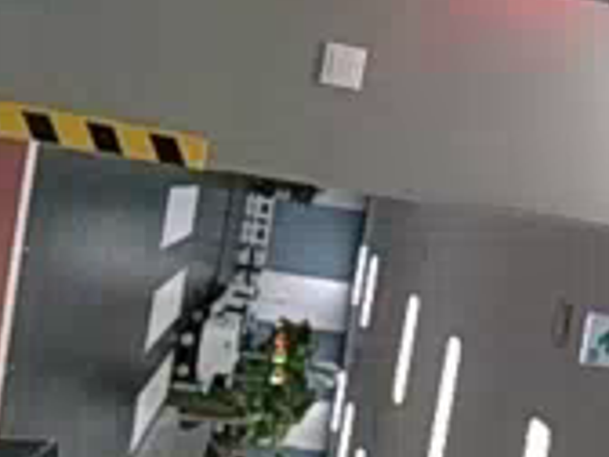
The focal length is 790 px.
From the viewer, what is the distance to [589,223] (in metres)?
2.312

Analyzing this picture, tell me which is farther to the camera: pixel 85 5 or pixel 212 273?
pixel 212 273

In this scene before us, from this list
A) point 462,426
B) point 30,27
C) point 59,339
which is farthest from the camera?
point 462,426

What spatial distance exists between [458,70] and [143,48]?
0.909m

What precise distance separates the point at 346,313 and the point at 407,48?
208.69 inches

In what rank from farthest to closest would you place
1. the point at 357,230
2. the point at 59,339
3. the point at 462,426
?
1. the point at 357,230
2. the point at 462,426
3. the point at 59,339

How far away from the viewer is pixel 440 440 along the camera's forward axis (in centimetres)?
613.0

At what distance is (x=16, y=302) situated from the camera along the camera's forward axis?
318.2cm

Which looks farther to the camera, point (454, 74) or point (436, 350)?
point (436, 350)

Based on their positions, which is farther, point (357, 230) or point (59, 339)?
point (357, 230)

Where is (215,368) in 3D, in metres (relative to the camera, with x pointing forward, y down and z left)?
(7.354, 1.292, 0.812)

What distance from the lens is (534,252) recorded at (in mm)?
4799

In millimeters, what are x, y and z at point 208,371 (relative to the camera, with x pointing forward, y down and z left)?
(7351, 1324, 878)

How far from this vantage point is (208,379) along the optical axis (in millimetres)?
7361

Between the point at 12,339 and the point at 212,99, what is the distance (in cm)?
151.9

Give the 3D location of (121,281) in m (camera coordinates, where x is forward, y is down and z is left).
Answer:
(4.666, 0.306, 1.063)

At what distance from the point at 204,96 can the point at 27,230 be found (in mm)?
1273

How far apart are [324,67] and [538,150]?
0.677m

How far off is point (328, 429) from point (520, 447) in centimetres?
332.4

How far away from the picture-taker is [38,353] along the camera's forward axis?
11.570 ft

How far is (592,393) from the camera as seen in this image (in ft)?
12.218

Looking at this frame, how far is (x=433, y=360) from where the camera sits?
643.0 cm

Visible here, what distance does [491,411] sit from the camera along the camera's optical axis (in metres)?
5.160
